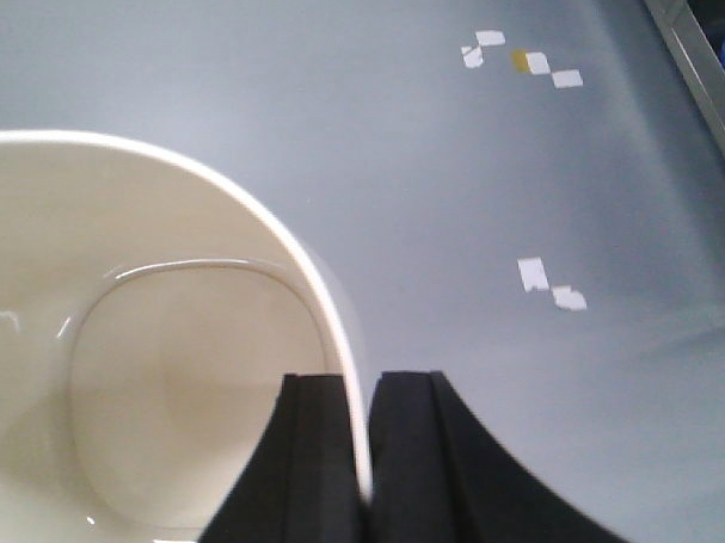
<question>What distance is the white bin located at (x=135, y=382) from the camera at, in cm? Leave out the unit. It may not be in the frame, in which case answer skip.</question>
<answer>19</answer>
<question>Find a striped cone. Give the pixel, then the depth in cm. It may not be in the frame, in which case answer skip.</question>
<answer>skip</answer>
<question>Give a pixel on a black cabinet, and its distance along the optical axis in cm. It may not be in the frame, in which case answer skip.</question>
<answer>skip</answer>
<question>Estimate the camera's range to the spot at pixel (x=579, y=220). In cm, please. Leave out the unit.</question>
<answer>122</answer>
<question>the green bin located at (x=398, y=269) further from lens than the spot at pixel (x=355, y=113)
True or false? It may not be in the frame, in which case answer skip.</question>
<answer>skip</answer>
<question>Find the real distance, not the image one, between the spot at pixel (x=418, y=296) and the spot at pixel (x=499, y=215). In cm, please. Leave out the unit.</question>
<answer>26</answer>
